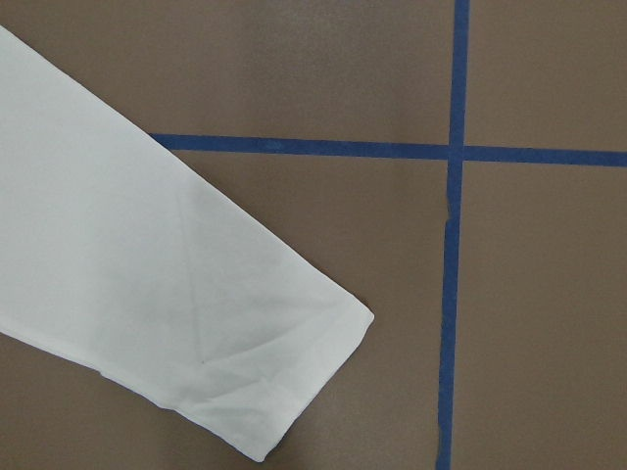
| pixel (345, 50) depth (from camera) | 30.1 centimeters. |
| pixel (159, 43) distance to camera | 30.0 centimeters. |
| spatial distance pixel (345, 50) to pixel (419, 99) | 5.9 centimeters. |
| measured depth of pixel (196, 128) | 30.1 centimeters. |
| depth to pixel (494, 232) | 30.4 centimeters. |
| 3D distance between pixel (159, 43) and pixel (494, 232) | 25.6 centimeters. |
